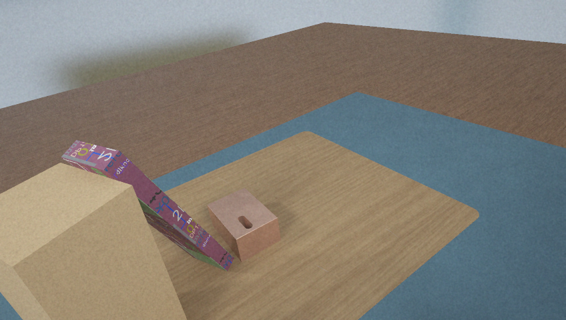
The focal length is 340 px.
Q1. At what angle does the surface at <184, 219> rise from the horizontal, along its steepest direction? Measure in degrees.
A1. 90

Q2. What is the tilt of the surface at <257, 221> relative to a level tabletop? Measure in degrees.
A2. 0

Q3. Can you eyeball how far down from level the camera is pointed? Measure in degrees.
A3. 31

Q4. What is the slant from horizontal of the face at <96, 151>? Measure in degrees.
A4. 23

